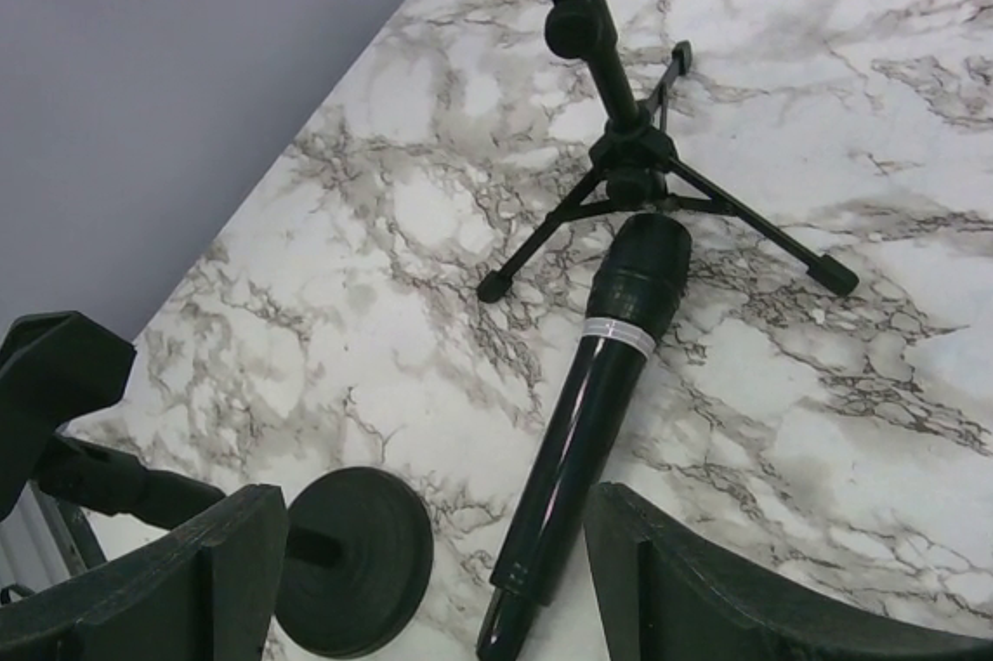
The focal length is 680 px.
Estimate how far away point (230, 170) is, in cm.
61.9
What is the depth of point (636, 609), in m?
0.11
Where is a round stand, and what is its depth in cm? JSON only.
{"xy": [341, 611], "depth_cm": 37.3}
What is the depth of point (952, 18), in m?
0.35
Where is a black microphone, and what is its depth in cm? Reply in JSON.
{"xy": [637, 290], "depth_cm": 32.8}
